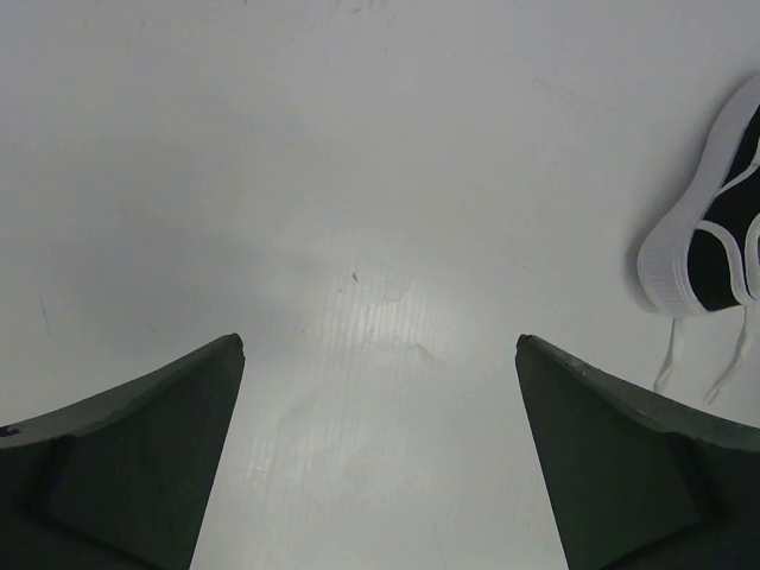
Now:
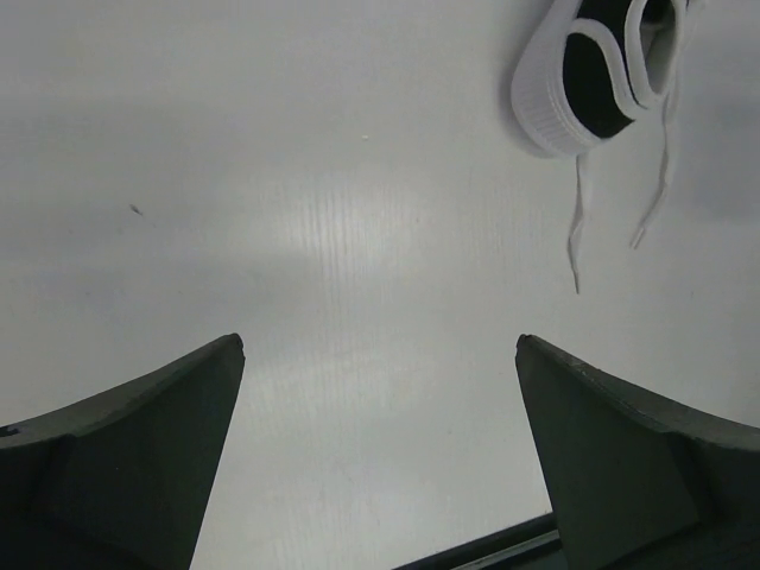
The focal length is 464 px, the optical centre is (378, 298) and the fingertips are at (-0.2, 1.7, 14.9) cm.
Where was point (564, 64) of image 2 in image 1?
[689, 250]
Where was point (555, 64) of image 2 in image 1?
[682, 248]
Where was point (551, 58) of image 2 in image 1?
[679, 243]
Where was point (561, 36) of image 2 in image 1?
[689, 229]
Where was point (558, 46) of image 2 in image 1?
[686, 236]
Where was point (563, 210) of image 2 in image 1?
[654, 359]
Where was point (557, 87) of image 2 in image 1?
[681, 265]
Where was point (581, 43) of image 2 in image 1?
[706, 238]
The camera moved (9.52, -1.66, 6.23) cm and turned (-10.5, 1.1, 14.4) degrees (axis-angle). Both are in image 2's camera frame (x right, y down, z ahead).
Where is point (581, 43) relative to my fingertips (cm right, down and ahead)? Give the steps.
Same point in image 1: (706, 238)
Lens distortion: small
With the camera's turn undone = (706, 238) rotated by (10.5, -1.1, -14.4) degrees = (674, 67)
Disparity in x = 674 − 581 = 93 px
Pixels from centre = 674 − 378 = 296 px
Depth = (focal length × move right − pixels from centre × move ahead) ÷ disparity = (464 × 9.52 − 296 × 6.23) ÷ 93 = (4417.28 − 1844.08) ÷ 93 = 2573.2 ÷ 93 = 27.7 cm
Right of the camera ≈ 12.4 cm
Down from the camera ≈ -15.6 cm
Offset = (right, down, depth) − fingertips = (12.4, -15.6, 27.7) − (-0.2, 1.7, 14.9) = (12.6, -17.3, 12.8) cm
Between the fingers? no
